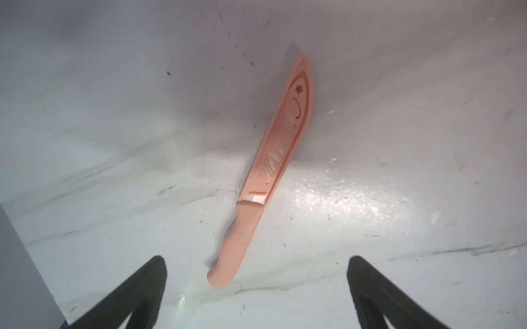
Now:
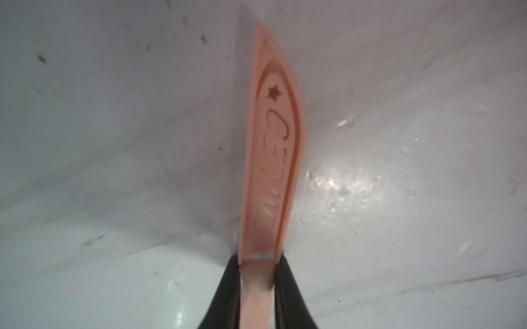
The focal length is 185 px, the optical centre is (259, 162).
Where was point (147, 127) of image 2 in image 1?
[214, 111]
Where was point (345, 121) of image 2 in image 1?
[333, 110]
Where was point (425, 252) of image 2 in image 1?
[403, 218]
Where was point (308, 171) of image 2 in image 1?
[309, 144]
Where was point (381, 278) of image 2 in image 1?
[370, 241]
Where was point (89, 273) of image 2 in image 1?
[156, 217]
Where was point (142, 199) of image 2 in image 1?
[202, 159]
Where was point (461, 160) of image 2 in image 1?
[414, 140]
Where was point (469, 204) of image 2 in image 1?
[429, 176]
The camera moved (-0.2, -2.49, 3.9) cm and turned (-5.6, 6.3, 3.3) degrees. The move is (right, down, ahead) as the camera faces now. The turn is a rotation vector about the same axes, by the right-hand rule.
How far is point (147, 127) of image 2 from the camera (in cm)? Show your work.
In image 1: (214, 111)
Lens distortion: small
Without the rotation = (214, 111) rotated by (5.6, -6.3, -3.3) degrees = (186, 92)
Disparity in x = 186 − 147 = 39 px
Pixels from centre = 186 − 259 = -73 px
Depth = (focal length × move right − pixels from centre × move ahead) / disparity = (185 × (-0.2) − (-73) × 3.9) / 39 = (-37 − (-284.7)) / 39 = 247.7 / 39 = 6.4 cm
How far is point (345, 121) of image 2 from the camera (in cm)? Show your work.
In image 1: (333, 110)
Lens distortion: small
Without the rotation = (333, 110) rotated by (5.6, -6.3, -3.3) degrees = (309, 89)
Disparity in x = 309 − 345 = -36 px
Pixels from centre = 309 − 259 = 50 px
Depth = (focal length × move right − pixels from centre × move ahead) / disparity = (185 × (-0.2) − 50 × 3.9) / (-36) = (-37 − 195) / (-36) = -232 / (-36) = 6.4 cm
